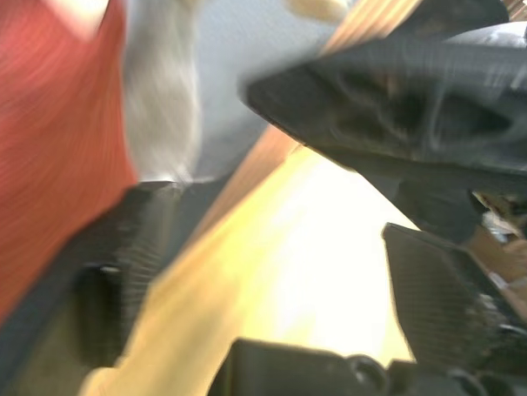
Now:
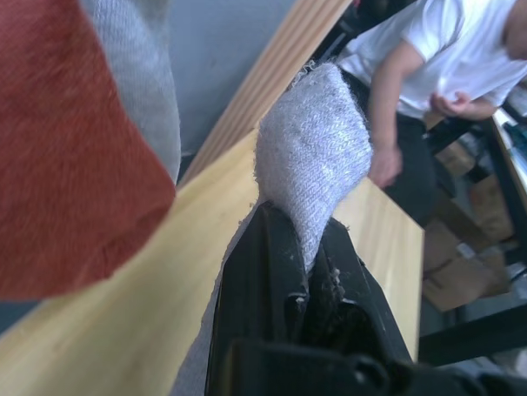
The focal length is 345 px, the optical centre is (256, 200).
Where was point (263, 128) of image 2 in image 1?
moved
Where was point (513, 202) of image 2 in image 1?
out of view
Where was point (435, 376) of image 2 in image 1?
on the gripper
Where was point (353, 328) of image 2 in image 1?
on the gripper
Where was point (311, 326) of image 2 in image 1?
on the gripper
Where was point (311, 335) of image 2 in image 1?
on the gripper
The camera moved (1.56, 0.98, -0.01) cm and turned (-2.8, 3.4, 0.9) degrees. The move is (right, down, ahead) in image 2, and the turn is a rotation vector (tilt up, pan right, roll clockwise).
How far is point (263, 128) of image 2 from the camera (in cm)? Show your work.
Same point in image 1: it moved, so can't triangulate
Estimated depth: about 8.4 cm
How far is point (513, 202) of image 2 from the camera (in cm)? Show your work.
Same point in image 1: out of view, so can't triangulate
Estimated depth: about 86.2 cm
